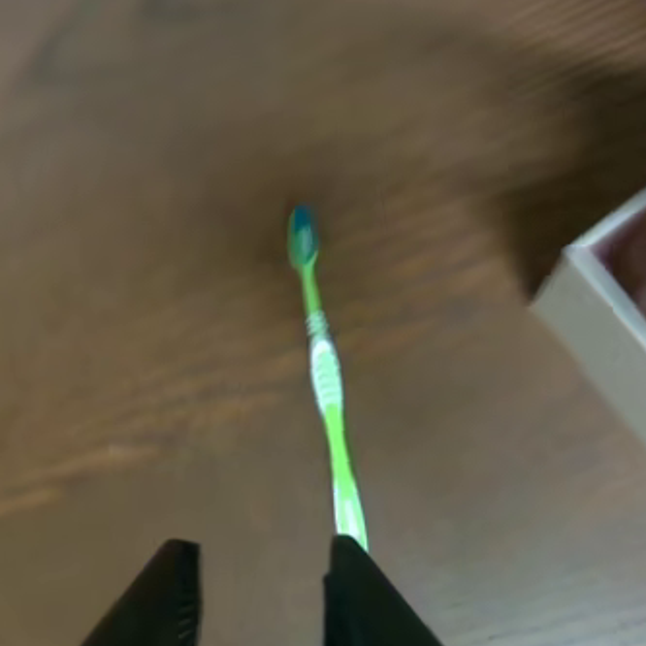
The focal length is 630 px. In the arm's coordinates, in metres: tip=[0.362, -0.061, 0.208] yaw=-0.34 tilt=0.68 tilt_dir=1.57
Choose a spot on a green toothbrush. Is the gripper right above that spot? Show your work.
Green toothbrush: at (303, 237)
Going straight down, the gripper lands at: (359, 497)
Gap right in the picture ≈ -0.025 m
Gap up in the picture ≈ 0.130 m
Picture right, in the arm's axes = (cos(yaw), sin(yaw)) = (cos(-0.34), sin(-0.34)) = (0.943, -0.333)
Picture up, in the arm's axes = (-sin(yaw), cos(yaw)) = (0.333, 0.943)
Move = gap right × picture right + gap up × picture up = -0.025 × (0.943, -0.333) + 0.130 × (0.333, 0.943) = (0.020, 0.131) m
New position = tip + move = (0.362, -0.061) + (0.020, 0.131) = (0.382, 0.070) m
Distance to move = √(0.020² + 0.131²) = 0.133 m
Lined up (within 0.02 m)? 0.133 ≥ 0.02, so no
